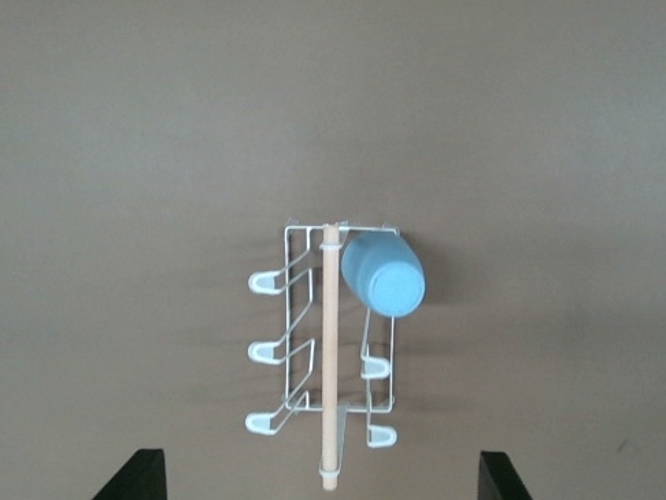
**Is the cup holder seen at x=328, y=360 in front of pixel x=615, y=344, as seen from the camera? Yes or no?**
Yes

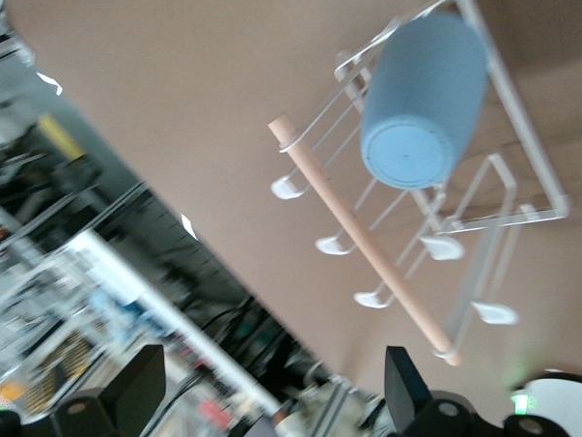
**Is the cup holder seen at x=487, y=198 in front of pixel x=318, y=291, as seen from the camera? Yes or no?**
Yes

